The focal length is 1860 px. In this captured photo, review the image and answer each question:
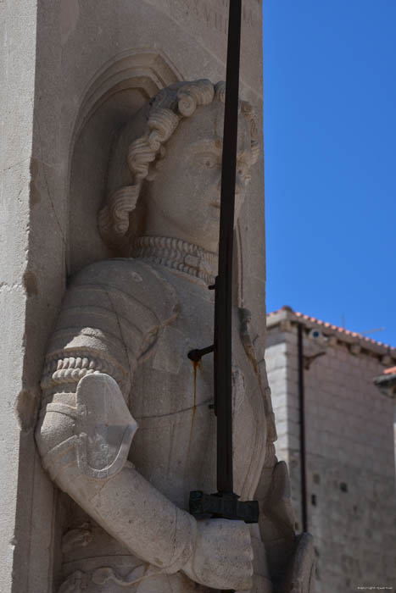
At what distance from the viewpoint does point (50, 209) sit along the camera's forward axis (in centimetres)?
792

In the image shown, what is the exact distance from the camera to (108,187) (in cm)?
874

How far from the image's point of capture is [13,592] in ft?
22.9

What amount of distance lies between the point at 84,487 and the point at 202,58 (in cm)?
334

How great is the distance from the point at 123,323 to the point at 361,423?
2892 cm

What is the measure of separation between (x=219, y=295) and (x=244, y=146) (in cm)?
120

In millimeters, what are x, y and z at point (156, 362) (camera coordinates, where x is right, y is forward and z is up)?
(-175, 7835, -276)

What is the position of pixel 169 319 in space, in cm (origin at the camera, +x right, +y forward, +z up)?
(-12, 802, -10)

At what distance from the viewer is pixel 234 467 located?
807cm

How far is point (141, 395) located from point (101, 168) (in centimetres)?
152

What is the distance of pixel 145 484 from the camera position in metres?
7.30

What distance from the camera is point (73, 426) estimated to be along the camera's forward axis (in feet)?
23.7

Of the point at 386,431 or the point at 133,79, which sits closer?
the point at 133,79

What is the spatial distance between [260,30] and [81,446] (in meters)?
4.23

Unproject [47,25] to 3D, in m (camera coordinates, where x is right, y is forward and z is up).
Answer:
(-0.67, 8.21, 1.19)

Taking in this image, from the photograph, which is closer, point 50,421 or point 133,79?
point 50,421

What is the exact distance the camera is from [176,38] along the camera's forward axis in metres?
9.51

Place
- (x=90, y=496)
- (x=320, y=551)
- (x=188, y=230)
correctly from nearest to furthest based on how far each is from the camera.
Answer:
1. (x=90, y=496)
2. (x=188, y=230)
3. (x=320, y=551)

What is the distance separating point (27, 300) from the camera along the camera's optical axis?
760cm

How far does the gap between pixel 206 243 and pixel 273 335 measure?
26.2 m

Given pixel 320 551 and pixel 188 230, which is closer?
pixel 188 230

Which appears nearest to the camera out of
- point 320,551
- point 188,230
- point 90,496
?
point 90,496

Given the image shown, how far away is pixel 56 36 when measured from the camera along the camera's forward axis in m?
8.29
